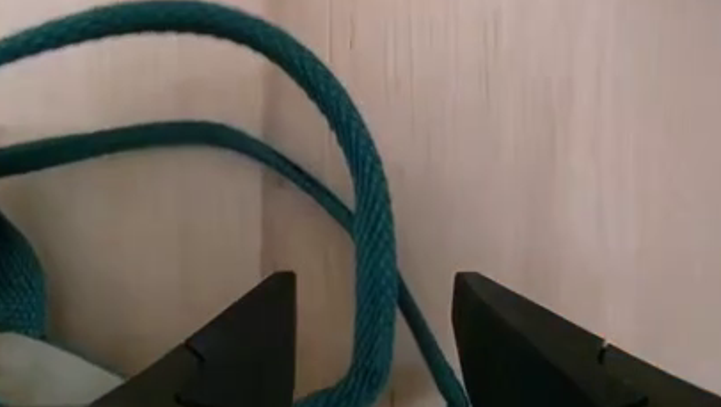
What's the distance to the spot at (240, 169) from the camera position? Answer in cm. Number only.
14.8

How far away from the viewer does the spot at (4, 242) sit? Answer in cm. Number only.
13.5

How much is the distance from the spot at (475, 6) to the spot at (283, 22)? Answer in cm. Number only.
5.0

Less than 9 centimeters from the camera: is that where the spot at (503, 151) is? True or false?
false

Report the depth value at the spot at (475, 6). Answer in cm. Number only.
15.2

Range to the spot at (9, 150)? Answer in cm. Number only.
14.3

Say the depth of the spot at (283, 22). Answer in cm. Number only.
15.0

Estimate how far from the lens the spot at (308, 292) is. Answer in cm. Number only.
14.9

